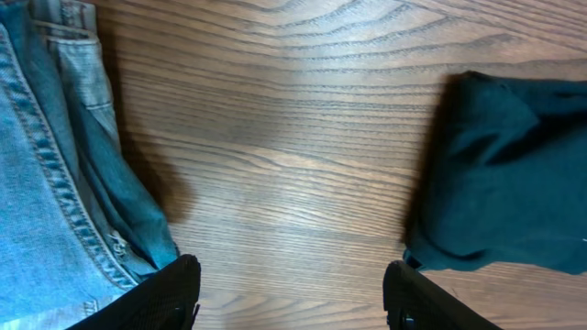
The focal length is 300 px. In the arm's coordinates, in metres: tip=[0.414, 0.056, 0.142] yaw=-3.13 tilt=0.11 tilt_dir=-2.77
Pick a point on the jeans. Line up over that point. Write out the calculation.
Jeans: pixel (86, 243)
Where the gripper would land: (273, 131)
Offset right in the image ≈ -0.116 m
Offset up in the image ≈ -0.047 m
Image right, in the arm's axes = (cos(yaw), sin(yaw)) = (cos(-3.13), sin(-3.13)) = (-1.000, -0.012)
Image up, in the arm's axes = (-sin(yaw), cos(yaw)) = (0.012, -1.000)
Move = offset right × image right + offset up × image up = -0.116 × (-1.000, -0.012) + (-0.047) × (0.012, -1.000) = (0.115, 0.048) m
New position = tip + move = (0.414, 0.056) + (0.115, 0.048) = (0.529, 0.104) m
Distance to move = √(0.115² + 0.048²) = 0.125 m
Lined up already (within 0.02 m)? 0.125 ≥ 0.02, so no
